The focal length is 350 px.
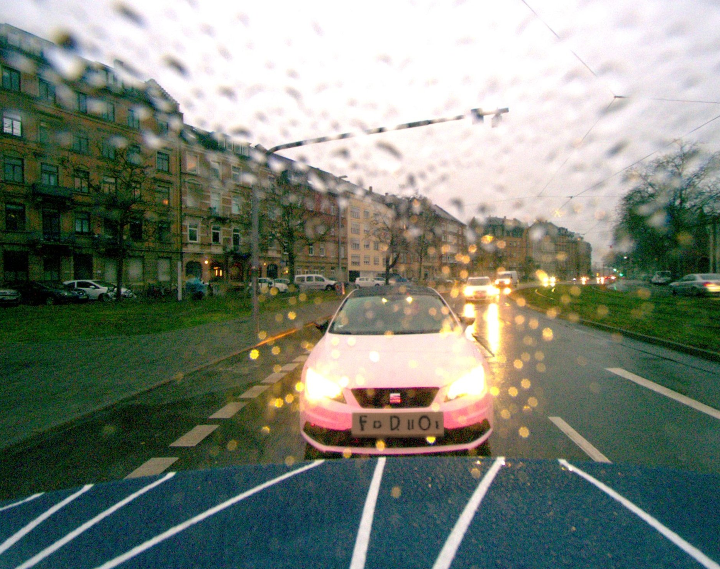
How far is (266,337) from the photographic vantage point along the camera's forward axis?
33.3ft

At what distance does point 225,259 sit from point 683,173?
52758mm

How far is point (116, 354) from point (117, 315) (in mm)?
9365

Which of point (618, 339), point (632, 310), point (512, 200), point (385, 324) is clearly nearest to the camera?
point (385, 324)

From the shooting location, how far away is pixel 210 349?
28.9ft

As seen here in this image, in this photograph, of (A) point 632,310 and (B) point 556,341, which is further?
(A) point 632,310

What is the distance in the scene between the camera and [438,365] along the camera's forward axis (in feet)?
10.5

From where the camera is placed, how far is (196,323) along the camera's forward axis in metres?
13.0

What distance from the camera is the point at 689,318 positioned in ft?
36.3

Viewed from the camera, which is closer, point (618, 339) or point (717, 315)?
point (618, 339)

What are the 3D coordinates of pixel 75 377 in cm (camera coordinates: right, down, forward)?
(-482, 158, 638)

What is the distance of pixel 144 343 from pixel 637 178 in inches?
1985

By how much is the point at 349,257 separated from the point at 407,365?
5574 centimetres

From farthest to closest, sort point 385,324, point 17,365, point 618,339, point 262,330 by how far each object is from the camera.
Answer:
point 262,330 > point 618,339 > point 17,365 > point 385,324

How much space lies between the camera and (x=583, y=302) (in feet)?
61.0

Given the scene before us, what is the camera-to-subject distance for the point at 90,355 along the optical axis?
25.9 ft

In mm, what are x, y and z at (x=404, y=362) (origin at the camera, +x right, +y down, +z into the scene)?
(433, 723, 3262)

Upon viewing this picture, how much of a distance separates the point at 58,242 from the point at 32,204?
3.26 meters

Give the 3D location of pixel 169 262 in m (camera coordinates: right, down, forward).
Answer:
(-18.91, -2.25, 36.78)

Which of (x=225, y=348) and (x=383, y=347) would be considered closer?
(x=383, y=347)

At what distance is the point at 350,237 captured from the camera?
58995mm

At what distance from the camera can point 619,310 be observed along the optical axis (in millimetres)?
13811

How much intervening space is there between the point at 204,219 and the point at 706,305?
41.5 meters
